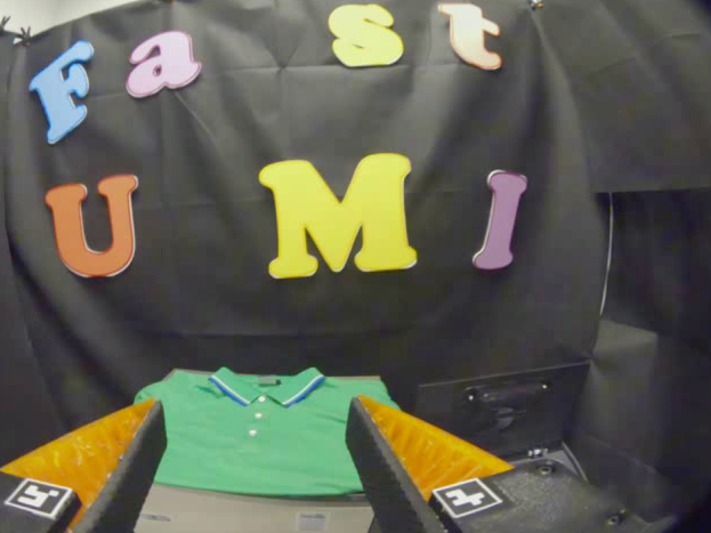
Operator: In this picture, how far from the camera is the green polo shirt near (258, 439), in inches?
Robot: about 15.1 in
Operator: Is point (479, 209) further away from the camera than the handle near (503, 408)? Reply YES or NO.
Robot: YES
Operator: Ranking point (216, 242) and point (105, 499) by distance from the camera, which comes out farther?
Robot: point (216, 242)
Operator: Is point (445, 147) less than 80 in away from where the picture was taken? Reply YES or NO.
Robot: YES
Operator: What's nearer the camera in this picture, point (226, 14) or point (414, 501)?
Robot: point (414, 501)
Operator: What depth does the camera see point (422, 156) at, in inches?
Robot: about 34.0 in
